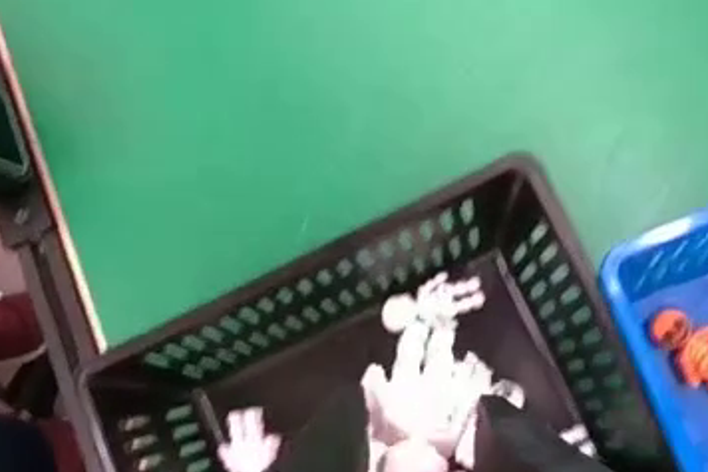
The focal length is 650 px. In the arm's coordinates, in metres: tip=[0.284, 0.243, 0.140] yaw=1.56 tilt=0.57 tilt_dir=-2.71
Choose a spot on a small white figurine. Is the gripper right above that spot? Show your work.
Small white figurine: at (247, 453)
Spot straight below the gripper: (480, 417)
Gap right in the picture: about -0.081 m
Gap up in the picture: about -0.013 m
Picture right, in the arm's axes = (cos(yaw), sin(yaw)) = (cos(1.56), sin(1.56)) = (0.011, 1.000)
Picture up, in the arm's axes = (-sin(yaw), cos(yaw)) = (-1.000, 0.011)
Move = gap right * picture right + gap up * picture up = -0.081 * (0.011, 1.000) + (-0.013) * (-1.000, 0.011) = (0.012, -0.081) m
Goal = tip + move = (0.284, 0.243) + (0.012, -0.081) = (0.296, 0.162) m
Distance to move = sqrt(0.012^2 + (-0.081)^2) = 0.082 m
Lined up (within 0.02 m)? 0.082 >= 0.02, so no
